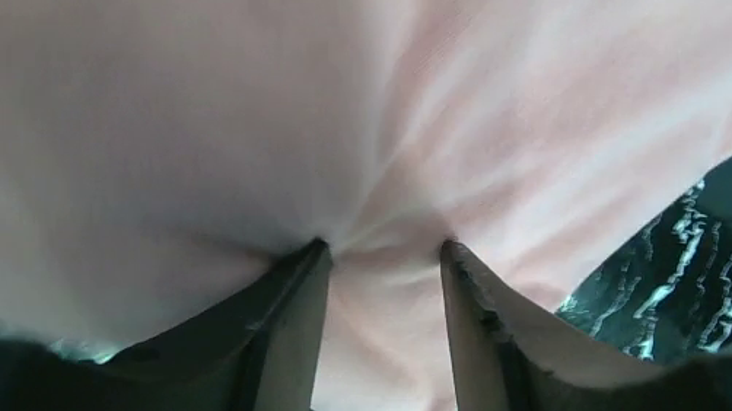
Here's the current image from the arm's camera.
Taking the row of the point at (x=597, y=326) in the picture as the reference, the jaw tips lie above it.
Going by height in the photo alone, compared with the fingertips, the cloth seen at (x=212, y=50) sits higher.
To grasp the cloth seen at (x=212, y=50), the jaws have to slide left.
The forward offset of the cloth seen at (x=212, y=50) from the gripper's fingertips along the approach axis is 0.6 centimetres.
